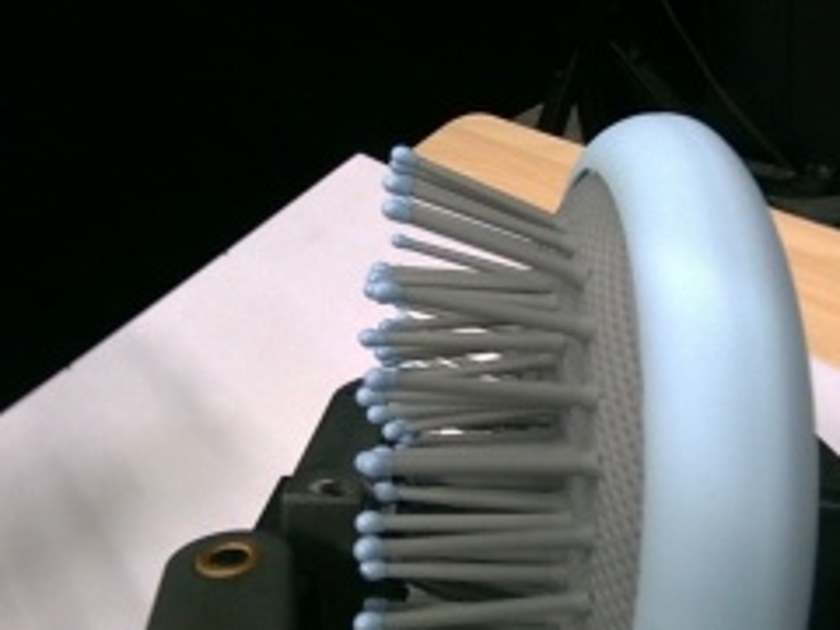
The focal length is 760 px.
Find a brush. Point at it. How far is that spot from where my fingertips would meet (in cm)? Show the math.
Where the fingertips would meet: pixel (531, 418), depth: about 11.2 cm
Brush: pixel (589, 523), depth: about 7.6 cm
Forward = object depth - fingertip depth = 7.6 - 11.2 = -3.6 cm
Right of the fingertips: about 0.3 cm
Down from the fingertips: about 0.8 cm
Distance = sqrt(forward^2 + right^2 + down^2) = sqrt((-3.6)^2 + 0.3^2 + 0.8^2) = 3.7 cm
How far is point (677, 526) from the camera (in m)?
0.065
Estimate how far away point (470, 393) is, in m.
0.081
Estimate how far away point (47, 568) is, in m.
0.380
